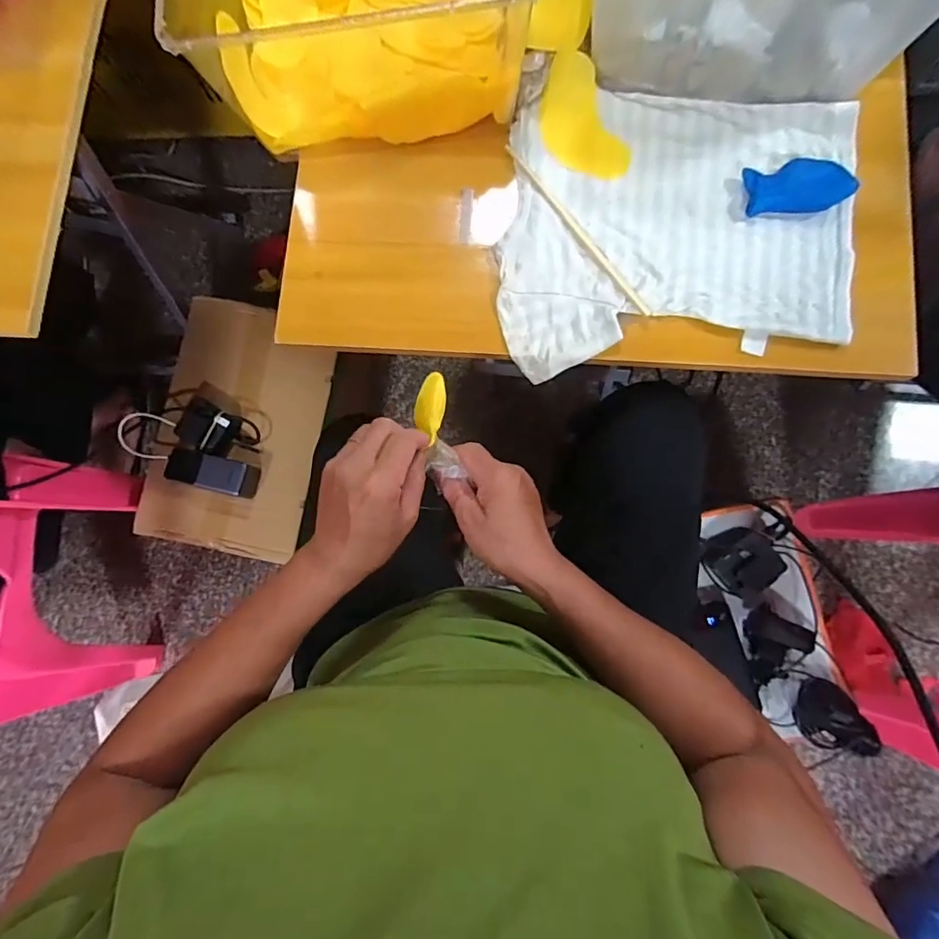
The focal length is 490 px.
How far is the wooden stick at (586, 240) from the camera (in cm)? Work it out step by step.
Opposite edges: (506, 146), (648, 316)
Real span: about 21.4 cm
Span in pixels = sqrt((648 - 506)^2 + (316 - 146)^2) = 222 px
Distance from the camera = focal length * real span / span in pixels = 490 * 21.4 / 222 = 47.2 cm
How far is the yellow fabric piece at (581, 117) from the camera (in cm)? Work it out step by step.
Opposite edges: (558, 52), (613, 179)
Real span: about 13.8 cm
Span in pixels = sqrt((613 - 558)^2 + (179 - 52)^2) = 138 px
Distance from the camera = focal length * real span / span in pixels = 490 * 13.8 / 138 = 49.0 cm
